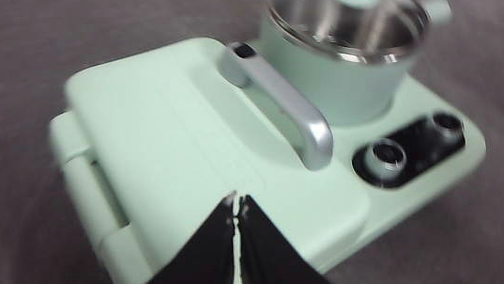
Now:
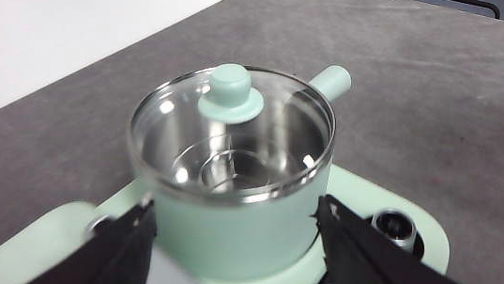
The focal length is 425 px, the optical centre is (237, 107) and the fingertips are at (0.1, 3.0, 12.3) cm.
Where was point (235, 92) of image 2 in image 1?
out of view
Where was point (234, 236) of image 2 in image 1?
[324, 83]
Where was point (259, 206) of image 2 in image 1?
[350, 65]
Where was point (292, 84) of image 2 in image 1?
out of view
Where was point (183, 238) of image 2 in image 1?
[291, 77]
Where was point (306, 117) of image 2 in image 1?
[402, 25]
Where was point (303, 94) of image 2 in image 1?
[407, 9]
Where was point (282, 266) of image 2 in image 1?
[353, 122]
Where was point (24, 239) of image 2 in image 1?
[170, 51]
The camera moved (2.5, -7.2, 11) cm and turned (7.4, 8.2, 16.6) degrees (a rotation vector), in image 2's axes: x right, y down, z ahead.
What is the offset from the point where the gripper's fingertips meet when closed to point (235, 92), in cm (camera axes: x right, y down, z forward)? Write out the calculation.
Same point in image 1: out of view, so can't triangulate
Depth by eye ≈ 29.7 cm
Right of the camera = (x − centre x) × depth / focal length = (235 − 237) × 29.7 / 425 = -0.1 cm
Down from the camera = (y − centre y) × depth / focal length = (92 − 107) × 29.7 / 425 = -1.0 cm
Offset = (right, down, depth) − fingertips = (-0.1, -1.0, 29.7) − (0.1, 3.0, 12.3) = (-0.2, -4.0, 17.4) cm
Is that point where the fingertips would close? no
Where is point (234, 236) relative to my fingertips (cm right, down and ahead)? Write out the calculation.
Same point in image 1: (324, 83)
Lens distortion: small
Without the rotation = (324, 83) rotated by (-7.4, -8.2, -16.6) degrees = (260, 122)
Parallax in y = 122 − 236 = -114 px
Pixels from centre = 122 − 107 = 15 px
Depth = (focal length × move down − pixels from centre × move ahead) / parallax = (425 × (-7.2) − 15 × 11) / (-114) = (-3060 − 165) / (-114) = -3225 / (-114) = 28.3 cm
Right of the camera = (x − centre x) × depth / focal length = (234 − 237) × 28.3 / 425 = -0.2 cm
Down from the camera = (y − centre y) × depth / focal length = (236 − 107) × 28.3 / 425 = 8.6 cm
Offset = (right, down, depth) − fingertips = (-0.2, 8.6, 28.3) − (0.1, 3.0, 12.3) = (-0.3, 5.6, 16.0) cm
Is that point where the fingertips would close? no
